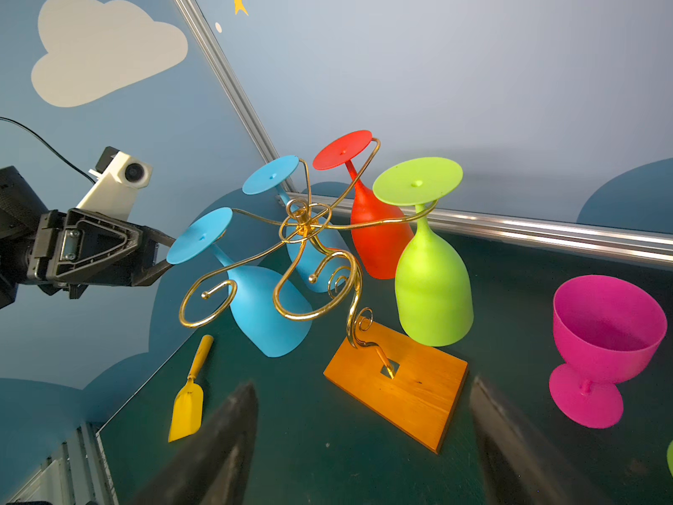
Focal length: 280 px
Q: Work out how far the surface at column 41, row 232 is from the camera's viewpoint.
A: approximately 30.8 centimeters
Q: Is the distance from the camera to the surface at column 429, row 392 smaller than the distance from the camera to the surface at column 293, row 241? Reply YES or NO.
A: NO
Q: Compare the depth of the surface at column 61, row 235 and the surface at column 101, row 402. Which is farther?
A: the surface at column 101, row 402
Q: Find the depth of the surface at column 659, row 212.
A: approximately 37.0 centimeters
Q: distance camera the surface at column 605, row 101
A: approximately 33.1 centimeters
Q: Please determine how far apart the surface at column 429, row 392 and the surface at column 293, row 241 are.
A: approximately 31.3 centimeters
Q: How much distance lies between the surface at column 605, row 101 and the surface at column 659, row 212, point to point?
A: approximately 17.8 centimeters
